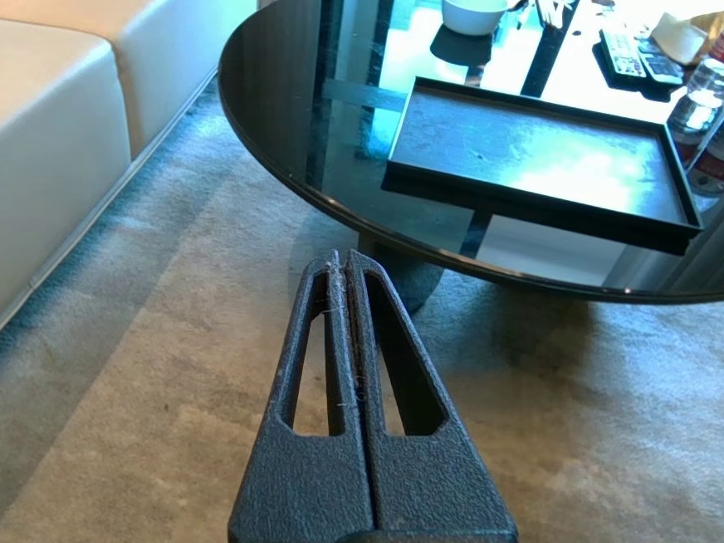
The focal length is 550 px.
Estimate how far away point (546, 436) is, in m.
0.908
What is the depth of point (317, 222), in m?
1.245
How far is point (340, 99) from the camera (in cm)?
77.1
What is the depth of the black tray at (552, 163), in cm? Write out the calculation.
Actual size ≈ 35.1 cm
Opposite edges: (400, 130), (690, 193)
Apparent size = sqrt((690 - 400)^2 + (193 - 130)^2) = 297 px
Distance from the camera = focal length * actual size / apparent size = 550 * 35.1 / 297 = 65.0 cm
